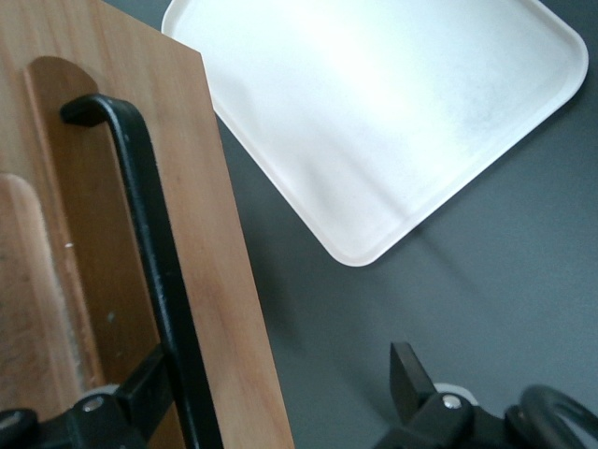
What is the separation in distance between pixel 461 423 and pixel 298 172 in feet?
1.04

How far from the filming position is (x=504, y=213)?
30.5cm

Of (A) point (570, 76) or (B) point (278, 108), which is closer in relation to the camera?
(A) point (570, 76)

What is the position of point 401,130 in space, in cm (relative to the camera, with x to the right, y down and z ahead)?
(9.1, -8.7, 33.2)

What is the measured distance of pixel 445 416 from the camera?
0.09 meters

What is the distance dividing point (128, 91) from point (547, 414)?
0.21 m

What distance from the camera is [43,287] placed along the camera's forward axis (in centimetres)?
12.9

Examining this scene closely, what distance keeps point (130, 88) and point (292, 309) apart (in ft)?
0.95

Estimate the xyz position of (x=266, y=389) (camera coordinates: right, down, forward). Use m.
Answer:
(-0.022, 0.099, 0.216)

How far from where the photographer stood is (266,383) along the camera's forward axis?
21.7cm

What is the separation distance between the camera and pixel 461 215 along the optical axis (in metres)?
0.32

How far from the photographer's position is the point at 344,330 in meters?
0.38

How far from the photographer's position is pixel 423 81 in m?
0.32

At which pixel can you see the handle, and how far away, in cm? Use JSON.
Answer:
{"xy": [154, 253], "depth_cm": 12.7}

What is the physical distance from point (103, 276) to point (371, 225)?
0.848 ft

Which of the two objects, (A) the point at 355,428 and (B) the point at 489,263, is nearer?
(B) the point at 489,263

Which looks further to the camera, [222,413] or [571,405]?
[222,413]

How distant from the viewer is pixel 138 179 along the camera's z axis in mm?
129
